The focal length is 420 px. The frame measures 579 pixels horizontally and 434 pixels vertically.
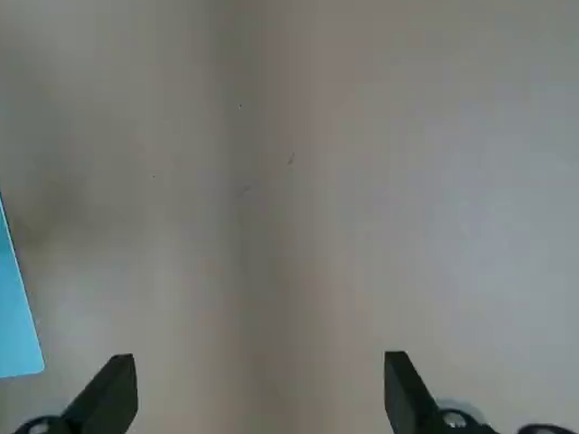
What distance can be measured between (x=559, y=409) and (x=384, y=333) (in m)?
0.299

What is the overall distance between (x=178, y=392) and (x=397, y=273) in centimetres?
37.7

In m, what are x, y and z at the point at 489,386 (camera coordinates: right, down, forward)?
(0.302, 0.256, 0.641)

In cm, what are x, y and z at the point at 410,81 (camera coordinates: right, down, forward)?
(16.1, -18.1, 55.7)

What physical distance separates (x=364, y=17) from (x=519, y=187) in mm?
313

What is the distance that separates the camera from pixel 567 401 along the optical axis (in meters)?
0.645

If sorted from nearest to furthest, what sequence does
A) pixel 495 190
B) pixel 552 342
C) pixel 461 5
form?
pixel 461 5, pixel 495 190, pixel 552 342

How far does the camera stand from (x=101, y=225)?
59.9cm

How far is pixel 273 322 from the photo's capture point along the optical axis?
0.625 meters

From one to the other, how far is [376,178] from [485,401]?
38.5 cm

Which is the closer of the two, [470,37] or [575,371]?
[470,37]

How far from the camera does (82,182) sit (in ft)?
1.928

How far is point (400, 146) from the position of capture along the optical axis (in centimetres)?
57.4

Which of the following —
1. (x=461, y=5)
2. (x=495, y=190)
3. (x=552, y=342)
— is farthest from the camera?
(x=552, y=342)

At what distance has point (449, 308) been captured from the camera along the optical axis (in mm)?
618

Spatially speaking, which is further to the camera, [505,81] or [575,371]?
[575,371]

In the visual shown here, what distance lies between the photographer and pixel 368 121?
1.864 feet

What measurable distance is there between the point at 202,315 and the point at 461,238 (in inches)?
15.38

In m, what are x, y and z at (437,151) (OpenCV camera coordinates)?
(0.203, -0.090, 0.575)

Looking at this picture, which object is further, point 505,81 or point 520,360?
point 520,360

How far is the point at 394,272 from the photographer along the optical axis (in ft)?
1.996

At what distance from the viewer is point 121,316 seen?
0.626 metres

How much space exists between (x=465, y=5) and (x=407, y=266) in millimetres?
356
